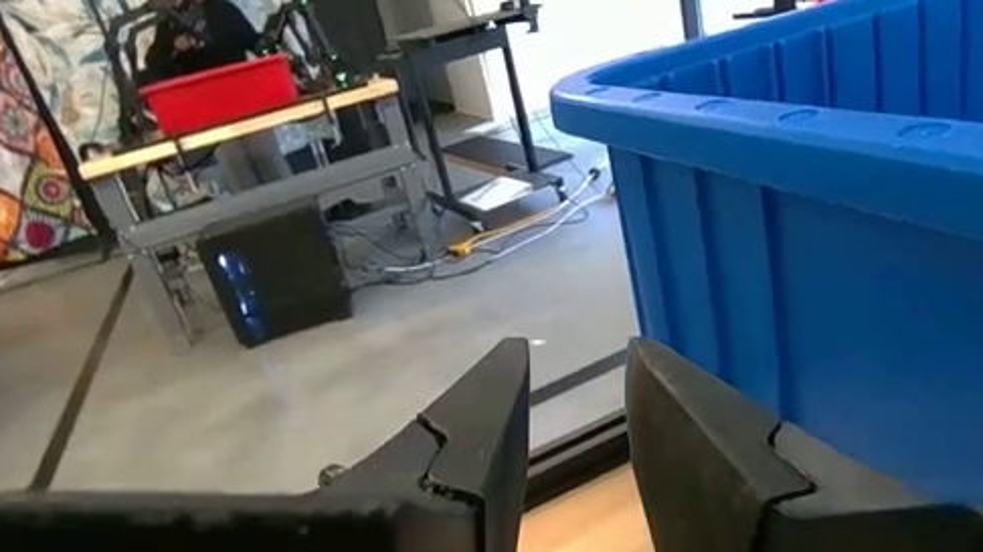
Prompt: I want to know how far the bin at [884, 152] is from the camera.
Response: 11.7 cm

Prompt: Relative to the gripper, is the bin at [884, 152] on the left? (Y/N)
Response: N

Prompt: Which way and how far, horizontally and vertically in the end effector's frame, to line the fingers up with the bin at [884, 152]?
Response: right by 5.5 cm; up by 3.3 cm

